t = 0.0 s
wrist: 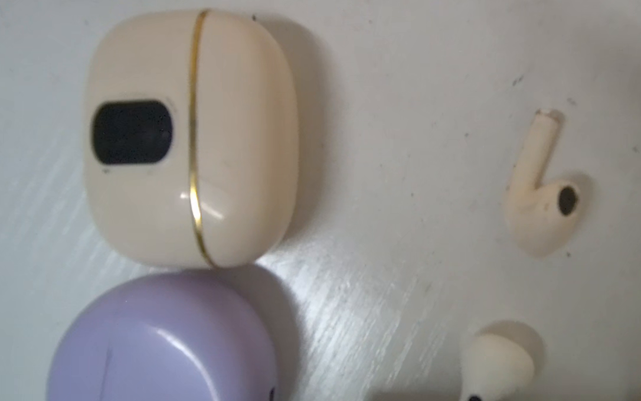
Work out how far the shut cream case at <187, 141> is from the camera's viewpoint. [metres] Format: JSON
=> {"answer_m": 0.090}
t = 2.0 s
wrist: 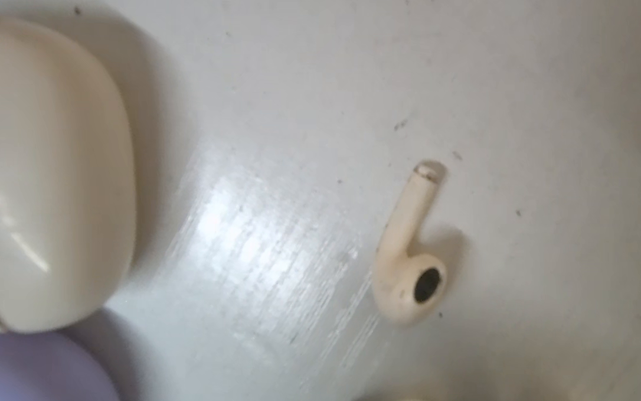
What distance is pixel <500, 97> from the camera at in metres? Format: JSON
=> {"answer_m": 0.079}
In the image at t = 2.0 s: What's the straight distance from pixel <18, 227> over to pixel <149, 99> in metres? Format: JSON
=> {"answer_m": 0.031}
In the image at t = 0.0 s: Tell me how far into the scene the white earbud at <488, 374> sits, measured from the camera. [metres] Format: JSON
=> {"answer_m": 0.086}
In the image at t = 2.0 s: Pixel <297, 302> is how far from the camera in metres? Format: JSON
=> {"answer_m": 0.095}
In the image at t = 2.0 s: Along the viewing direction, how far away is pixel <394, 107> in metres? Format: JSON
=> {"answer_m": 0.084}
